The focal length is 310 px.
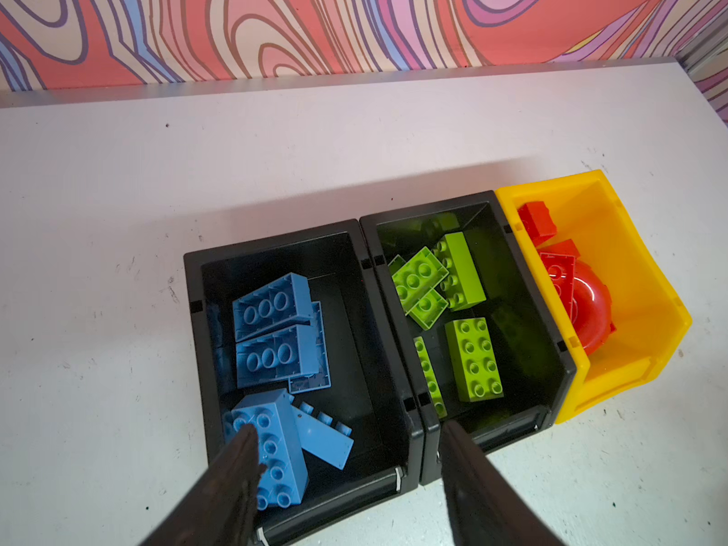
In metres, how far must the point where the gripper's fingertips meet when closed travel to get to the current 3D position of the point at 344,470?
0.159

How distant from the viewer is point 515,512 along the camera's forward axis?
2.47 inches

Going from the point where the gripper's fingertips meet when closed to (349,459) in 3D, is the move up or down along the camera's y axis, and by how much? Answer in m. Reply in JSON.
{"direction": "down", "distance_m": 0.087}

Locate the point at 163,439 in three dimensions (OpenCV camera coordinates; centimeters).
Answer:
(-15.1, 11.7, 22.5)

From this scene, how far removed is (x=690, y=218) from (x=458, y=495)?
53.6cm

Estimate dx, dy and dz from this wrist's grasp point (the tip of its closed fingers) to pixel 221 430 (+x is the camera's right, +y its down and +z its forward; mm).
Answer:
(-74, 32, 73)

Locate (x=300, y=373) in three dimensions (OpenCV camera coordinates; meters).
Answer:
(-0.042, 0.062, 0.202)

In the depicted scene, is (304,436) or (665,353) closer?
(304,436)

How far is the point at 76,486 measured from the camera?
20.6cm

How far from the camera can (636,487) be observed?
0.286m

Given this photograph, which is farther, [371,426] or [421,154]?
[421,154]

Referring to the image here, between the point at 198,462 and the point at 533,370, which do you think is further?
the point at 533,370

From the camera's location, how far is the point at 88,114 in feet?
0.968

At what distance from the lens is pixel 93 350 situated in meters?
0.233

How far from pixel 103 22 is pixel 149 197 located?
0.167 m

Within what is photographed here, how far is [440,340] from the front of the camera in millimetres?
290

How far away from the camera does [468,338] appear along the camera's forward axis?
0.275 meters

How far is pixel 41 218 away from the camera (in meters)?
0.256

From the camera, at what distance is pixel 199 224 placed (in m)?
0.282

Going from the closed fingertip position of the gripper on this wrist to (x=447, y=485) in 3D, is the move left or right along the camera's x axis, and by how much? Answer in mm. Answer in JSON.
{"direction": "right", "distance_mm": 28}

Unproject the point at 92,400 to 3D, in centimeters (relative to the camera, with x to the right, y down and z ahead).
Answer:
(-20.5, 9.0, 22.3)

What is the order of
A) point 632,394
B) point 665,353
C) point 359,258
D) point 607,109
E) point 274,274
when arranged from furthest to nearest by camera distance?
point 607,109 > point 632,394 > point 665,353 > point 274,274 > point 359,258

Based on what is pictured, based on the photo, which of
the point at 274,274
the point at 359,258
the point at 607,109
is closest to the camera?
the point at 359,258

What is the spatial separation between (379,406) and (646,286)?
0.815 ft

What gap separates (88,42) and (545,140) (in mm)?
530

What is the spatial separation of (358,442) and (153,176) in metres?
0.297

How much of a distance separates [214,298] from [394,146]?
0.841 ft
